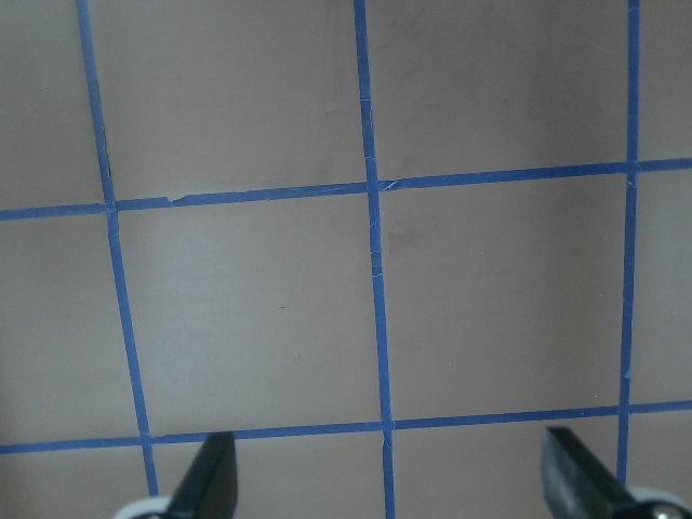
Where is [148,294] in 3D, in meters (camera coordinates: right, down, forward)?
(-0.192, 0.034, 0.484)

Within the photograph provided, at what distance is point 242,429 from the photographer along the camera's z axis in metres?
0.509

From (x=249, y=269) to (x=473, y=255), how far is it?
0.212m

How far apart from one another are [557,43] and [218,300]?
0.386 meters

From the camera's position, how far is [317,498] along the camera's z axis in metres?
0.522

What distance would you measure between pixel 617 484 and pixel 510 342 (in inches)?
15.31

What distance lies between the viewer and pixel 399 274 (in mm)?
478

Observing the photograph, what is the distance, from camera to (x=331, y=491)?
52.0 cm

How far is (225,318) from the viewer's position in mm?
488

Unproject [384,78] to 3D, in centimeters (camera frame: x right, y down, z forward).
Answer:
(3.2, -16.1, 44.7)

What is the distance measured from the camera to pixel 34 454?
516 mm

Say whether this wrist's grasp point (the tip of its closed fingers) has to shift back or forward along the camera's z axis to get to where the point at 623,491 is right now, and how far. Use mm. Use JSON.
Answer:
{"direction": "back", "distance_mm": 49}

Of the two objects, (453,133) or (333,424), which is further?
(333,424)

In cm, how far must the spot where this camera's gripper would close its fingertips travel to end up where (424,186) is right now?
33.3

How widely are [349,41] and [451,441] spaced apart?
395mm

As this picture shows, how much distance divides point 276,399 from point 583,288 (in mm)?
317

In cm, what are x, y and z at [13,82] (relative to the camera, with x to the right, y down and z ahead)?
(-30.2, -16.0, 45.1)

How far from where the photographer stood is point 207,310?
1.597 feet

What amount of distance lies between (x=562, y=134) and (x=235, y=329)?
355 mm

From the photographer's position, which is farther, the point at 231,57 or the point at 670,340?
the point at 670,340

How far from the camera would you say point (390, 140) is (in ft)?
1.497

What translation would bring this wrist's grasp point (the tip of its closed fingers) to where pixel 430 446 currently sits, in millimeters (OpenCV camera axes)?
(72, 131, 349)

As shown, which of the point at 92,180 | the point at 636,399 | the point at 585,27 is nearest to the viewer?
the point at 585,27

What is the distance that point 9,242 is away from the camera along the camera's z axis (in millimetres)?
477

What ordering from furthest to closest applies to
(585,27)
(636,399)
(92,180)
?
1. (636,399)
2. (92,180)
3. (585,27)

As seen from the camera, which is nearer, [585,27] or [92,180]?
[585,27]

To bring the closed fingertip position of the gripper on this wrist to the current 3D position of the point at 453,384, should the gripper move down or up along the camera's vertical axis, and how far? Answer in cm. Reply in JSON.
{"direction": "down", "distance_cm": 6.6}
